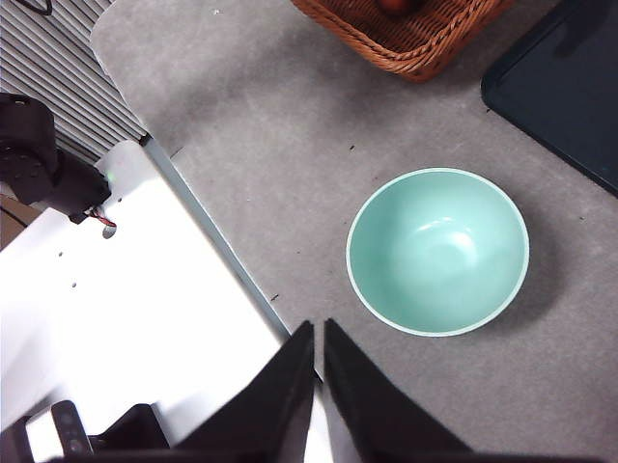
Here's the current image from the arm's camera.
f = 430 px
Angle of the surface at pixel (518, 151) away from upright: 90 degrees
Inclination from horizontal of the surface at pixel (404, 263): 20 degrees
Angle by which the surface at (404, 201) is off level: 64 degrees
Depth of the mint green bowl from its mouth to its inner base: 0.057 meters
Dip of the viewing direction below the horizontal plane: 59 degrees
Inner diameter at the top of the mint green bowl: 0.112 meters
